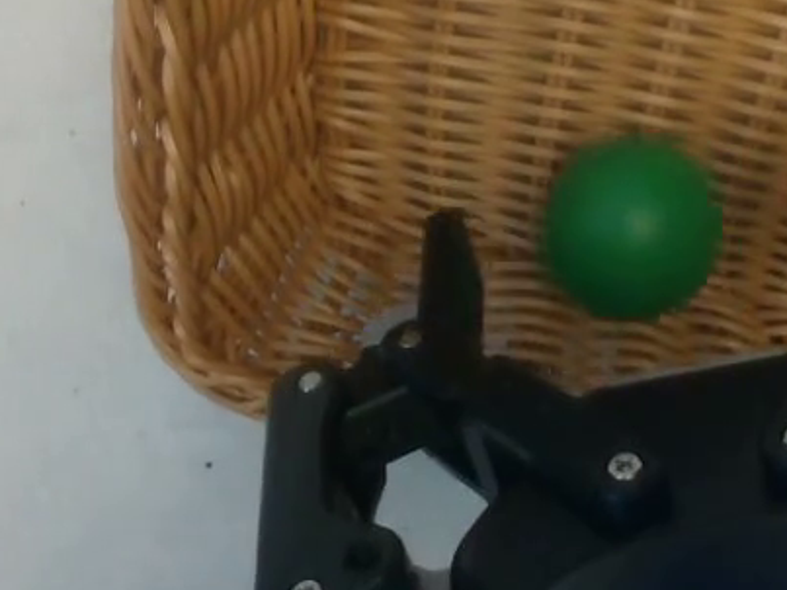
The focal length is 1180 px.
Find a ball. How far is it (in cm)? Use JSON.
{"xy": [627, 229], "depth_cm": 27.9}
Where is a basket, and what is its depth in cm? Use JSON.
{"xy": [215, 157], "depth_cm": 26.8}
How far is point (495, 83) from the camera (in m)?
0.294
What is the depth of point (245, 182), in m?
0.281
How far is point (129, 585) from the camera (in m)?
0.405
